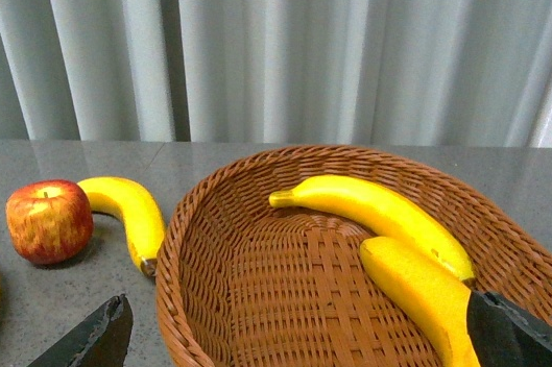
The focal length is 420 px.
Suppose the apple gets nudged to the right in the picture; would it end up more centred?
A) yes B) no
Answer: A
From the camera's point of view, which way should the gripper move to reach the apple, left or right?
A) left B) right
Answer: A
